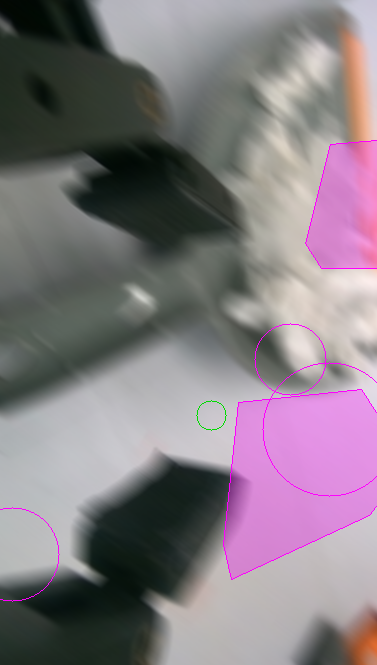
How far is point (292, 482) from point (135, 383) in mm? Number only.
144
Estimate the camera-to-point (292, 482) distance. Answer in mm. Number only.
233
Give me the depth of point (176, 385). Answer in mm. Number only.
173
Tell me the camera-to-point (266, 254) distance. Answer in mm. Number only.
174
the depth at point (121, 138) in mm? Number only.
65
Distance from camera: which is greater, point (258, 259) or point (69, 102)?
point (258, 259)
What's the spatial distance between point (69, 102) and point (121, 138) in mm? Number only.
13
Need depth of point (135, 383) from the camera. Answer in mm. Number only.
162
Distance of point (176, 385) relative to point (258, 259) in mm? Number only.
77
